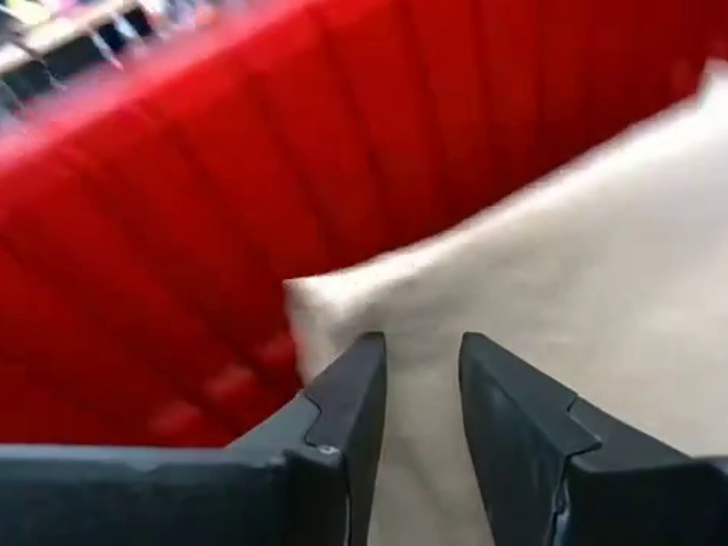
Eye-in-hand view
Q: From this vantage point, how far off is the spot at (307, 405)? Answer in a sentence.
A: The depth is 73 mm.
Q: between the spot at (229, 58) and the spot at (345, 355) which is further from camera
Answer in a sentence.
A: That would be the spot at (229, 58).
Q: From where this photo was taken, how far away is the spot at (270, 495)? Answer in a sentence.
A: I'd estimate 35 mm.
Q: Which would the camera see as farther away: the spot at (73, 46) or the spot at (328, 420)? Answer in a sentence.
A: The spot at (73, 46) is further away.
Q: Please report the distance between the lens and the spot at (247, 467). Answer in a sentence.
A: That's 35 mm.
